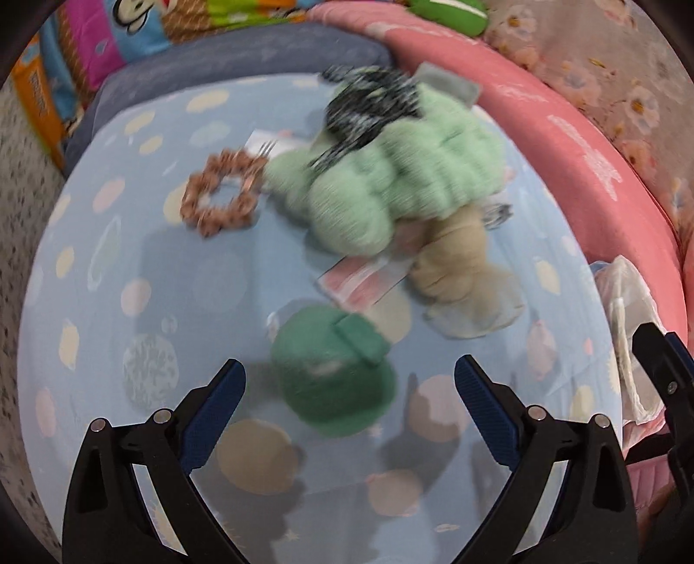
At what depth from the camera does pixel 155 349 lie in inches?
5.54

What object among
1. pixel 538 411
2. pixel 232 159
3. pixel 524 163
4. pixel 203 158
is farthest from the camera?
pixel 524 163

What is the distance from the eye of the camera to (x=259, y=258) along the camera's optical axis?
178 millimetres

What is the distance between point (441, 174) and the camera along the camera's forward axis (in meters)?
0.123

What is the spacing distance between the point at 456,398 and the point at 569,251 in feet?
0.808

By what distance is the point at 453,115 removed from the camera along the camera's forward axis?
0.129 metres

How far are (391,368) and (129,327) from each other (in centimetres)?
17.9

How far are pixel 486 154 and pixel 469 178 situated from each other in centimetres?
3.0

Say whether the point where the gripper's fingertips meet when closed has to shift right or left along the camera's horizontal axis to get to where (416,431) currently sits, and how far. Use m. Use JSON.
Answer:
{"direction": "right", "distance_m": 0.043}

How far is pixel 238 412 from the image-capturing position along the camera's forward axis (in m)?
0.136

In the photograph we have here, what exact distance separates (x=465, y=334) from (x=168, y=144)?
1.138 feet

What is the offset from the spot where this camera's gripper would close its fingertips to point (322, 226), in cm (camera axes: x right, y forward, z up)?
(-1.3, 0.6, 6.3)

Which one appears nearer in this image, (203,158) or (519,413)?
(519,413)

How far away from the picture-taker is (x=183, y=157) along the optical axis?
213mm

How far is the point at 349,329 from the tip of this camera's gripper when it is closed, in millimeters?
11

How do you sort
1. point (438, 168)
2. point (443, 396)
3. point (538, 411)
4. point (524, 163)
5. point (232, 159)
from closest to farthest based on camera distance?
point (538, 411), point (438, 168), point (443, 396), point (232, 159), point (524, 163)

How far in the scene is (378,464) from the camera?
134 millimetres

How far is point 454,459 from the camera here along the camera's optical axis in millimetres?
139

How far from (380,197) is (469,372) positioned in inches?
3.97

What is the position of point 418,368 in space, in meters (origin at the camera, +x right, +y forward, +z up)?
(0.046, 0.163, -0.057)

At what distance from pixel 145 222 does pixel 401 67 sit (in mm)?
679

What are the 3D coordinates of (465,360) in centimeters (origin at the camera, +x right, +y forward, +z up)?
(5.2, 10.6, -3.5)

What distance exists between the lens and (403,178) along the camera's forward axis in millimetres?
132

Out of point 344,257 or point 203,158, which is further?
point 203,158

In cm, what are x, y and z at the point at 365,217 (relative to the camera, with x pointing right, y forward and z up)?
(0.9, 13.7, 3.4)

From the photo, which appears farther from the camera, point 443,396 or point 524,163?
point 524,163

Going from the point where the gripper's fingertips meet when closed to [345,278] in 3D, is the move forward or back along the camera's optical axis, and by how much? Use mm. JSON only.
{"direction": "forward", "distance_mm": 44}
